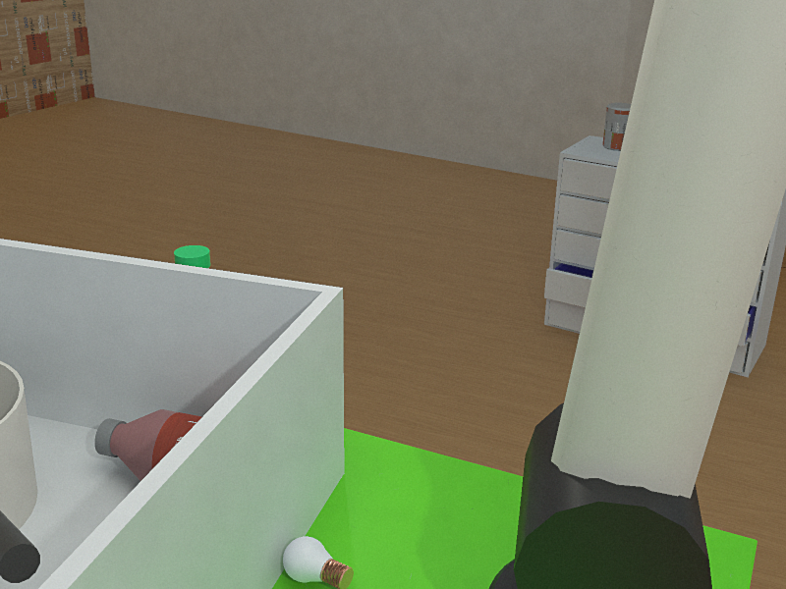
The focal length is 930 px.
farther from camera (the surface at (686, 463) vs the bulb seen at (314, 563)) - The bulb seen at (314, 563)
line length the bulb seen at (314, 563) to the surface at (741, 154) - 395 mm
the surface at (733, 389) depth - 2257 mm
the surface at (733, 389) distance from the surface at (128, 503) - 2035 mm
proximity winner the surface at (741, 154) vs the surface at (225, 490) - The surface at (741, 154)
